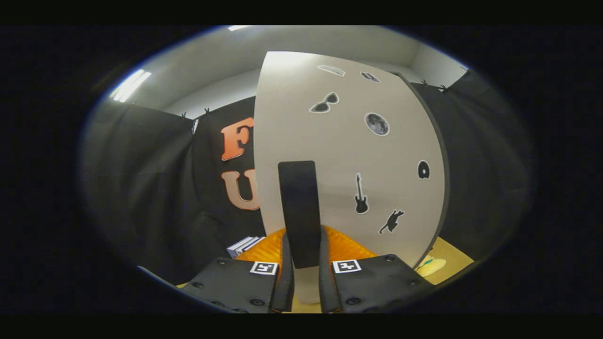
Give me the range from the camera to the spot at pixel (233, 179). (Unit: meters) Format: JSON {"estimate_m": 0.918}
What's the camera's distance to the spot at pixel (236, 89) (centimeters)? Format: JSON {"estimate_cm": 124.7}
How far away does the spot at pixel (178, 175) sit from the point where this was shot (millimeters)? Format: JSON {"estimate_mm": 866}
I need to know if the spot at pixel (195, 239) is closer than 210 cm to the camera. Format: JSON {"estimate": true}
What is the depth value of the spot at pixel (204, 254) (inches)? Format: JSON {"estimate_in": 34.1}
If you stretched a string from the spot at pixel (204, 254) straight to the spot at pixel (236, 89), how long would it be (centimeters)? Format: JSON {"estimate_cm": 178.1}
